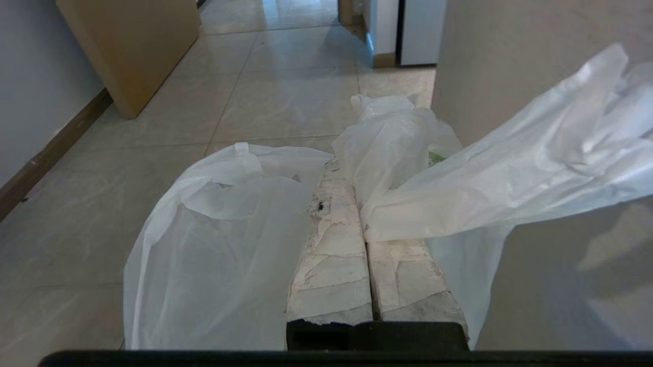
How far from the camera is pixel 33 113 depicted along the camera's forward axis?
1202 mm

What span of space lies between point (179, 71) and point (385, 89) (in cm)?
112.9

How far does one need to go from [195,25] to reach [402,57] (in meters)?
1.404

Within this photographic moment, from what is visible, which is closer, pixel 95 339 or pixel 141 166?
pixel 95 339

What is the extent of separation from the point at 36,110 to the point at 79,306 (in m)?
0.832

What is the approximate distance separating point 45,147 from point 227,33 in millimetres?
1343

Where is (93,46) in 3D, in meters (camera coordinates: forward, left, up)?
(1.241, 0.883, 0.526)

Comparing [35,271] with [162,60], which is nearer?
[35,271]

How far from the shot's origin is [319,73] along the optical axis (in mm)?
1661

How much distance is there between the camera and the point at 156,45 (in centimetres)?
165.3

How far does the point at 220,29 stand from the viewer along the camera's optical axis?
2.244 meters

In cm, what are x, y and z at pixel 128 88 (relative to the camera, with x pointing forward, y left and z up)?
(141.6, 85.4, 41.9)

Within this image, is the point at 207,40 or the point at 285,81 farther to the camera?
the point at 207,40

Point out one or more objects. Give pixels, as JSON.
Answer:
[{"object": "trash bag", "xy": [214, 244]}]

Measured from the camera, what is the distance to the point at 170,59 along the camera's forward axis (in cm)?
178.3

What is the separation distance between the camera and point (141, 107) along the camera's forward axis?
151.1 cm

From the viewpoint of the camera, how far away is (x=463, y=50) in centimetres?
34.9

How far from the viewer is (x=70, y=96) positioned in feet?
4.485
